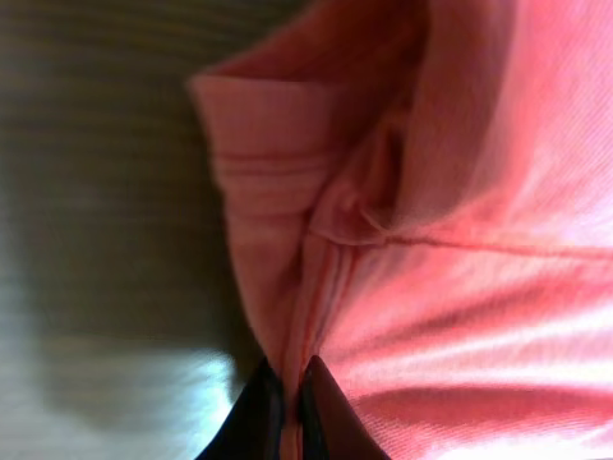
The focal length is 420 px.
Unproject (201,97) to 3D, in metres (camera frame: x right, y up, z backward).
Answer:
(-0.021, 0.026, -0.081)

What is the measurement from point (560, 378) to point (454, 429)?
3.6 cm

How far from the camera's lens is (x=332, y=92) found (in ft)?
0.281

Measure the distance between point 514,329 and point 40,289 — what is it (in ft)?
0.378

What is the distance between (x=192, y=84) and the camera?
0.081 metres

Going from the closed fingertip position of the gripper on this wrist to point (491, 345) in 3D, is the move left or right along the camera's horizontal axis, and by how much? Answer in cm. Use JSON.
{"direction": "right", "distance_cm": 5.3}

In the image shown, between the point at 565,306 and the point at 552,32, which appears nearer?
the point at 552,32

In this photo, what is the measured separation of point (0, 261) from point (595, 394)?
166mm

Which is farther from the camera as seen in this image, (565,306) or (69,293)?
(565,306)

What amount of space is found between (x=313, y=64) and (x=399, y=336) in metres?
0.065

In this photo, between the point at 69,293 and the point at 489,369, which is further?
the point at 489,369

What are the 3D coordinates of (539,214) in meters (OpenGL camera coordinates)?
(0.056, 0.004, -0.102)

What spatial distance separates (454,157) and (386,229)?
0.021m

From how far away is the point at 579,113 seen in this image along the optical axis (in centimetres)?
9.6

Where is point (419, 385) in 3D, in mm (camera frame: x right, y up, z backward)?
(30, -41, -111)

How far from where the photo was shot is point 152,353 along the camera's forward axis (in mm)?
97

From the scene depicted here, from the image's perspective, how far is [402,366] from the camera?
0.106 metres

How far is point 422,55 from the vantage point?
8.7 centimetres

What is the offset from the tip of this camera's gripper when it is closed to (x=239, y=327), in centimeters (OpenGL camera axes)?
(-1.1, 1.1, -0.3)

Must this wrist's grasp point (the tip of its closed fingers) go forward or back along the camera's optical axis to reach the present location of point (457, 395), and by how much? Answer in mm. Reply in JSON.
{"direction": "forward", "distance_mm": 21}

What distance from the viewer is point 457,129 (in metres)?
0.090

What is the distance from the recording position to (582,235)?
0.109 metres

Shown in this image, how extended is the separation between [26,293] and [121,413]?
0.037 metres

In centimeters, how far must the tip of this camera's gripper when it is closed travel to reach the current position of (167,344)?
2.9

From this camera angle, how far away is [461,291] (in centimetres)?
10.3
